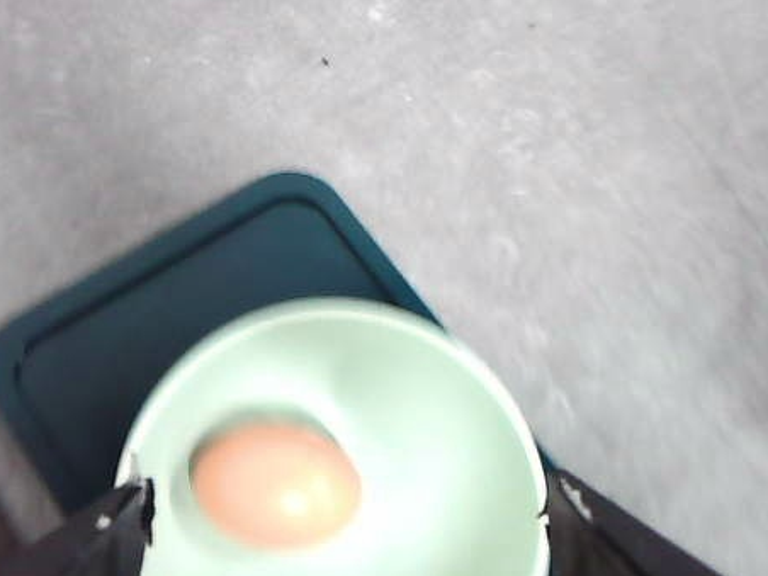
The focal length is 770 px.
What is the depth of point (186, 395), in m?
0.259
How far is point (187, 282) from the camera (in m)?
0.322
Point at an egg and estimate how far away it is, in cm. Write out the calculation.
Position in the image: (276, 483)
Edges: (192, 485), (359, 485)
Span in the image = 359 - 192 = 167 px
Actual span ≈ 6.1 cm
Distance from the camera = focal length * actual span / span in the image = 770 * 6.1 / 167 = 28.1 cm
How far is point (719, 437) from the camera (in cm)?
32.3
